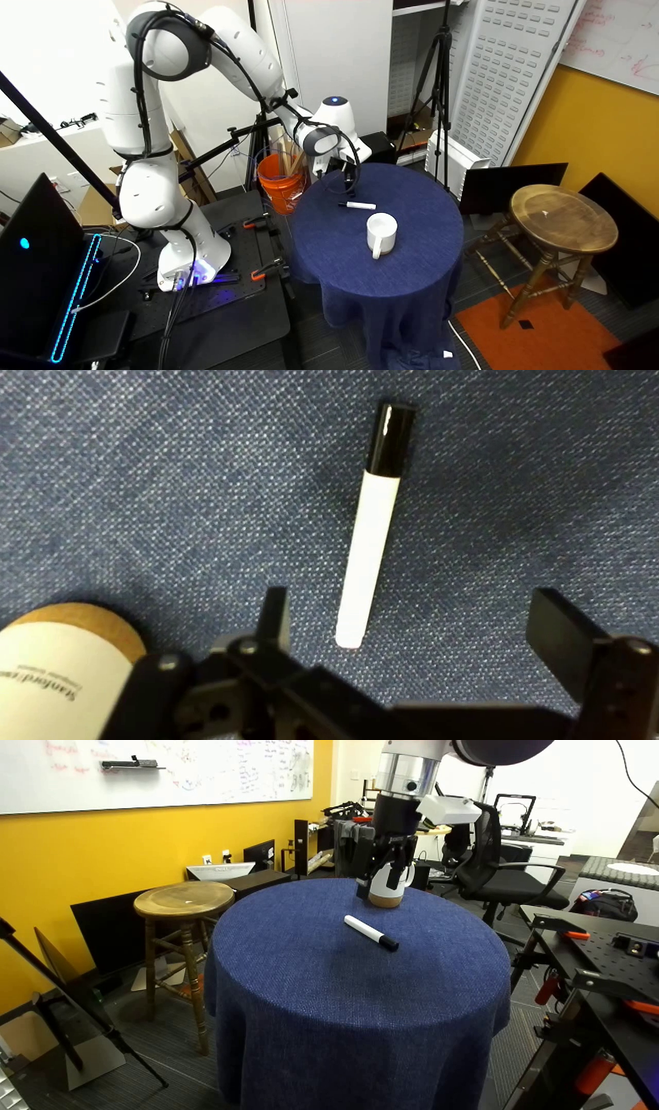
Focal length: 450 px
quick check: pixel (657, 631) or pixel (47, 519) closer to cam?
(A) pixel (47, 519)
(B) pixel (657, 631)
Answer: (A)
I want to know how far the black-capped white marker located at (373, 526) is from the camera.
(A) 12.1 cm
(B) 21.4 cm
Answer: (B)
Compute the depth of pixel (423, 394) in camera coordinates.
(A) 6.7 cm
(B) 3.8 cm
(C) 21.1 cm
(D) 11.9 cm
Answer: (C)
